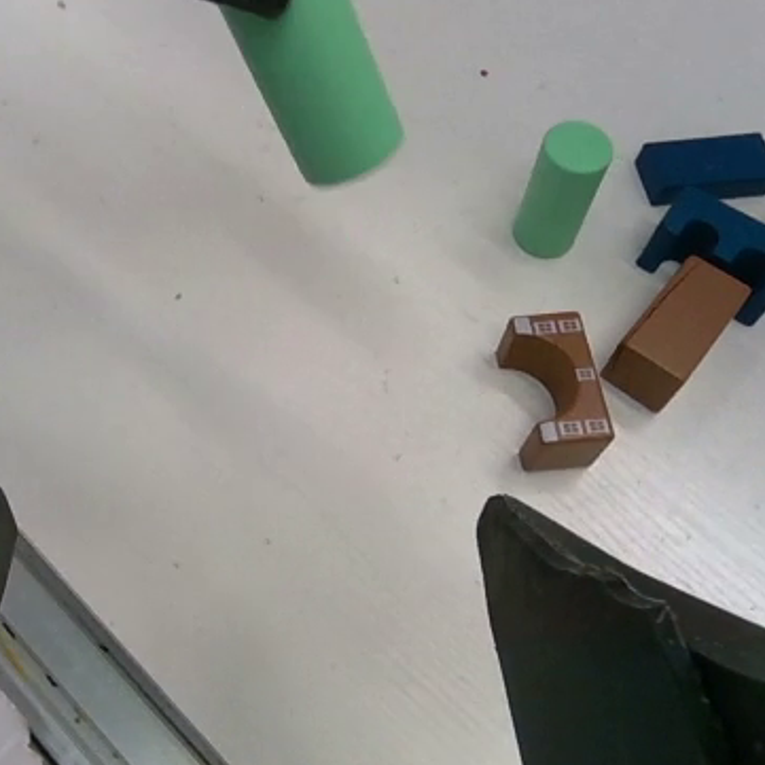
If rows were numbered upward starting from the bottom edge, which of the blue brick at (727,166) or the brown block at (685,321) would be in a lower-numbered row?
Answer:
The brown block
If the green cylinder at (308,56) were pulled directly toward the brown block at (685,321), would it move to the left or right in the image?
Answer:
Right
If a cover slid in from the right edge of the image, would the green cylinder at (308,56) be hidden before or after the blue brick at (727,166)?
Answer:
After
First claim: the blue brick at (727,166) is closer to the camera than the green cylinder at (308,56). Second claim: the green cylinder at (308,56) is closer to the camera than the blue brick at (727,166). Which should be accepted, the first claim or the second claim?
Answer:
The second claim
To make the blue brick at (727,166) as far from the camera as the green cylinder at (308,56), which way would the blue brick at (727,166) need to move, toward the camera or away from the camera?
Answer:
Toward the camera
